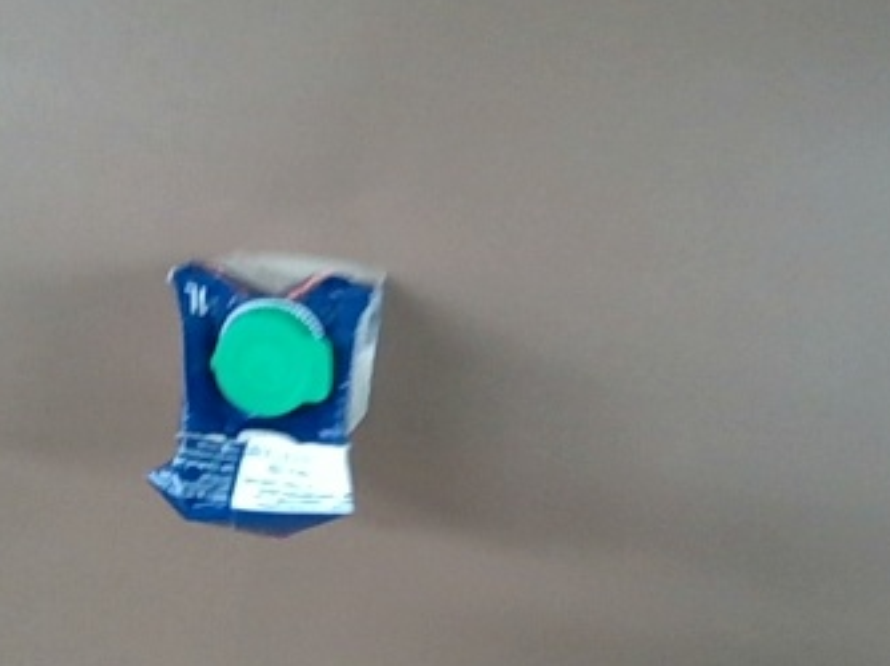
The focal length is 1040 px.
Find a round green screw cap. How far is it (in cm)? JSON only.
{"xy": [270, 363], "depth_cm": 30.0}
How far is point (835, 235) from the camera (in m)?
0.478
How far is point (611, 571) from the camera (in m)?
0.505
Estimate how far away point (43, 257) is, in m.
0.497
